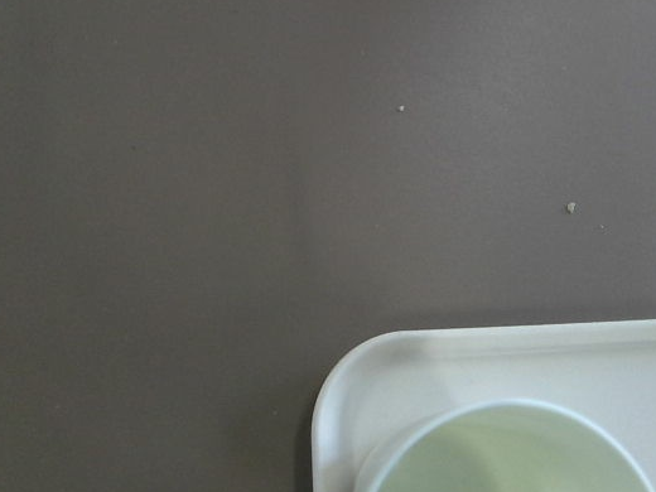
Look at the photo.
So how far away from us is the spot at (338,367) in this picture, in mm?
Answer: ~213 millimeters
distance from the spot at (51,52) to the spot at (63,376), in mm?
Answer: ~131 millimeters
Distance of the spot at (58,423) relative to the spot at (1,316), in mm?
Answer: ~45 millimeters
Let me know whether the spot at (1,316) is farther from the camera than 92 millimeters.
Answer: Yes
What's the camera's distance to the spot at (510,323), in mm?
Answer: ~232 millimeters
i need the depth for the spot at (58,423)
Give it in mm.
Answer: ~213 millimeters
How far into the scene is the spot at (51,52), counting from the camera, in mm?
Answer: ~243 millimeters
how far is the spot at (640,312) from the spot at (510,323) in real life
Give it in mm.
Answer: ~56 millimeters
